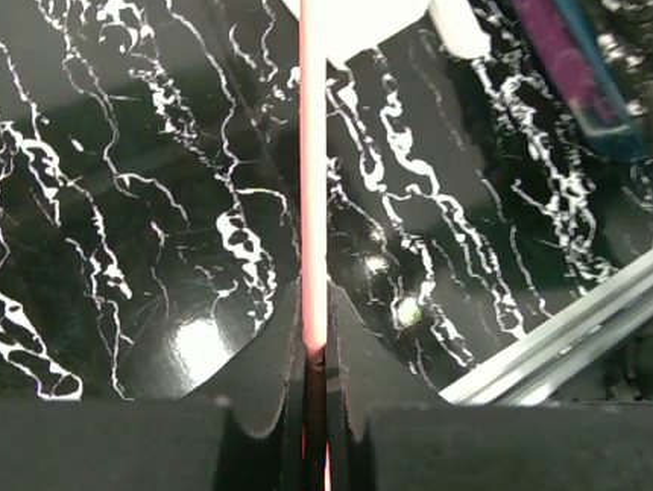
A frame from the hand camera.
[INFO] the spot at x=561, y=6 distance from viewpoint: 50.5 cm
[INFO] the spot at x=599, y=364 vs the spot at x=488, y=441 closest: the spot at x=488, y=441
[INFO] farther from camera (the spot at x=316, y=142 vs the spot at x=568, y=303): the spot at x=568, y=303
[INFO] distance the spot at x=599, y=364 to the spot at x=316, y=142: 51.5 cm
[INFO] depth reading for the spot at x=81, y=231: 41.5 cm
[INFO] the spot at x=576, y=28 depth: 50.3 cm
